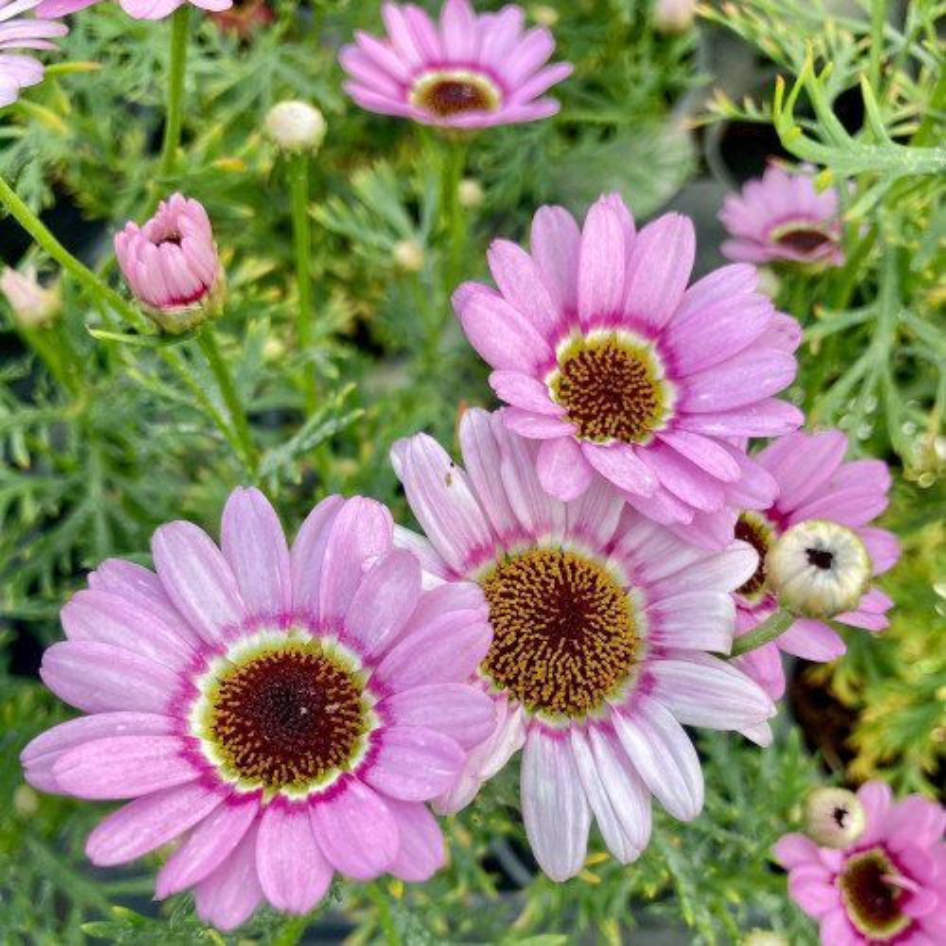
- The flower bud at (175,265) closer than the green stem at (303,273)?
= yes
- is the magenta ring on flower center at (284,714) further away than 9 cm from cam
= yes
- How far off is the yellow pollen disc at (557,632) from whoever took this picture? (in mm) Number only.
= 168
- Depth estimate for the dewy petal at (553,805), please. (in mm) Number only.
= 157
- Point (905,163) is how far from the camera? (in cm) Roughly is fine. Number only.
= 18
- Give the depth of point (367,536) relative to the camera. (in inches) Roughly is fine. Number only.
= 6
